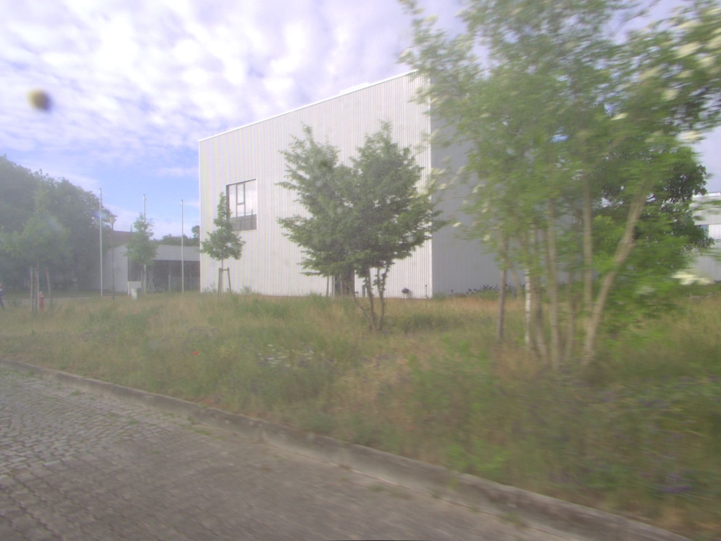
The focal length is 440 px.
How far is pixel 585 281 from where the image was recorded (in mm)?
4269

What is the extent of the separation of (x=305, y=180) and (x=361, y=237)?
2285 millimetres

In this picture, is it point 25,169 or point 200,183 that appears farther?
point 25,169

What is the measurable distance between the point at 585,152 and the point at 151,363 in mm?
6306

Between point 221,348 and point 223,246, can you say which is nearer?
point 221,348

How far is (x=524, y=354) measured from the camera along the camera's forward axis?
16.9ft

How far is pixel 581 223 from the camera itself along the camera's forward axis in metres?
4.23

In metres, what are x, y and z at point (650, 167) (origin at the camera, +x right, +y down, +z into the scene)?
(2.31, -0.79, 3.46)

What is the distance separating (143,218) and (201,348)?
2877 centimetres

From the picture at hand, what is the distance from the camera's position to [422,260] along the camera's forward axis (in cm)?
2837

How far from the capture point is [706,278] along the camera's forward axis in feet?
11.4

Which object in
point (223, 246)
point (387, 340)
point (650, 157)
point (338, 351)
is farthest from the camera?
point (223, 246)

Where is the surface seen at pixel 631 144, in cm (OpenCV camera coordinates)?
(220, -98, 354)

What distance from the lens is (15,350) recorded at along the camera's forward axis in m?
9.74

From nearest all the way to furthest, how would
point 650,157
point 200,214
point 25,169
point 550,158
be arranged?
point 650,157 < point 550,158 < point 200,214 < point 25,169

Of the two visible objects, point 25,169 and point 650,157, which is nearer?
point 650,157

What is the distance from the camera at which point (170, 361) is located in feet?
21.6

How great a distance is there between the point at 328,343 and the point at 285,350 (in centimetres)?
83

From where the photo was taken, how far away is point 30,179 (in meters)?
50.4

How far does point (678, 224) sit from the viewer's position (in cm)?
331

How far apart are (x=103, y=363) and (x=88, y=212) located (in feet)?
208

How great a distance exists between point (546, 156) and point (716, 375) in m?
3.52

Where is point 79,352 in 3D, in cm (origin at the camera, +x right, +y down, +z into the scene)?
(-516, 145, 828)
